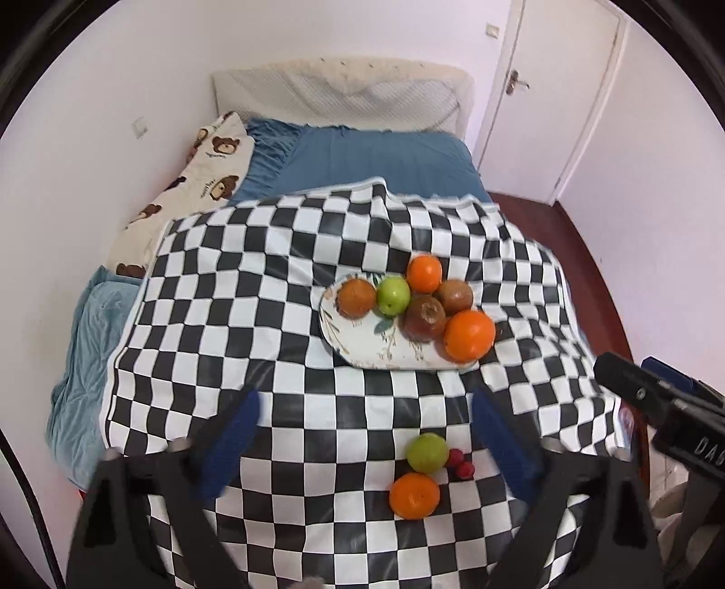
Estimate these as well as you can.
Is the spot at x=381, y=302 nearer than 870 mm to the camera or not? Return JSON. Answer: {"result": true}
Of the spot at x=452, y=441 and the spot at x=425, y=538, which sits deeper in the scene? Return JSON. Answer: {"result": "spot at x=452, y=441"}
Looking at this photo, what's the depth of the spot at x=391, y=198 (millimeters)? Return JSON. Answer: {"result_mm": 487}
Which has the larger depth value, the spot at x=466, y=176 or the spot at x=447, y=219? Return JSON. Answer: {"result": "spot at x=466, y=176"}
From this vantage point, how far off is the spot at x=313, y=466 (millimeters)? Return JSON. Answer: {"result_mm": 285}
